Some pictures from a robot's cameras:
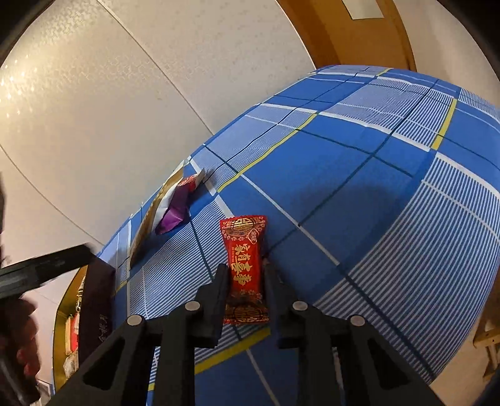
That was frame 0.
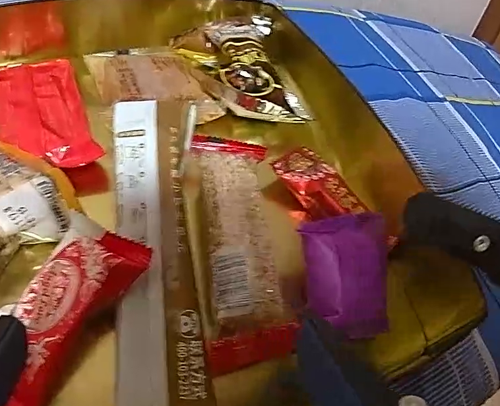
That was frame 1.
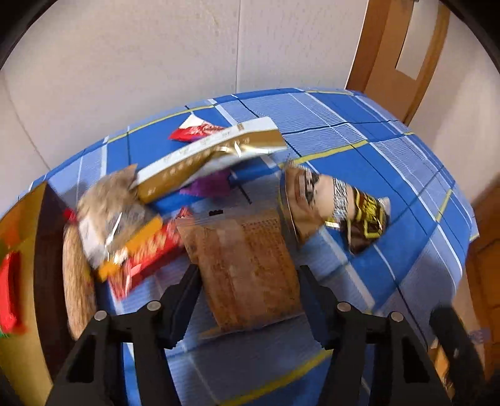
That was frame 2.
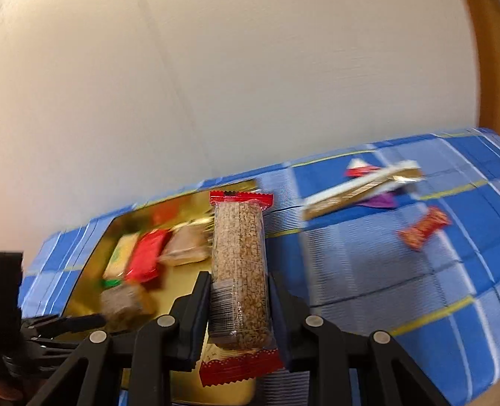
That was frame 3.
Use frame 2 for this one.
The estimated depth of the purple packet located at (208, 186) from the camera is 15.5 centimeters.
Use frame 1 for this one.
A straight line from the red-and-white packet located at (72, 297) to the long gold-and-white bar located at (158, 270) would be 3.9 centimeters long.
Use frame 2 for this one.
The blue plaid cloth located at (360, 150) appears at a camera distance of 21.5 centimeters.
